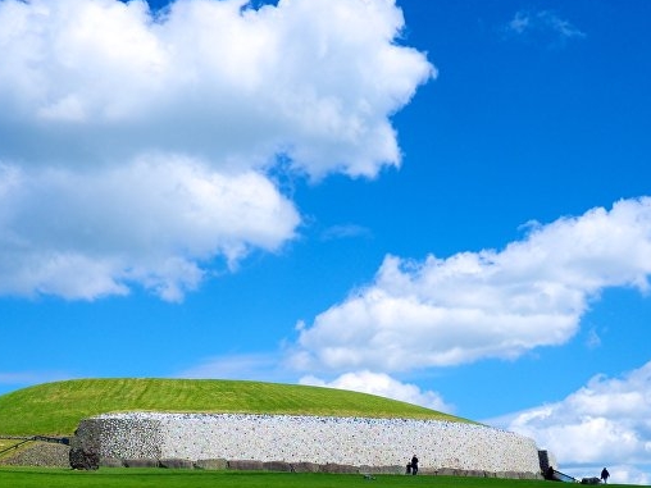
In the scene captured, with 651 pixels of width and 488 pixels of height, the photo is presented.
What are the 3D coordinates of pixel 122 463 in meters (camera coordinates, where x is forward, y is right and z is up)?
(66.65, -13.80, -14.93)

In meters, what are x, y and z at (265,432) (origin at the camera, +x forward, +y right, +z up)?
(79.34, -4.80, -15.22)

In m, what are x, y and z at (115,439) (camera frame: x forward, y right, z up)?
(77.38, -16.52, -15.51)

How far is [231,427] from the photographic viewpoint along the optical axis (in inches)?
3082

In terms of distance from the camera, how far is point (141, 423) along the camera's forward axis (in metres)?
76.9

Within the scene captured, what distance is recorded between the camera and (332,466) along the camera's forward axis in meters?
68.5

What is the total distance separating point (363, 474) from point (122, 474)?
55.3 ft

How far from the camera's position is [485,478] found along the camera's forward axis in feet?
215

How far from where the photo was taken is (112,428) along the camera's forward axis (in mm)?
77650

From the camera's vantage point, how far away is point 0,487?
4277 centimetres

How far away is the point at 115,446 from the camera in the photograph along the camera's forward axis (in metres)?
77.3

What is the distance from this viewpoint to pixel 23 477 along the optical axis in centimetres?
4998

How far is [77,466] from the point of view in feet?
198
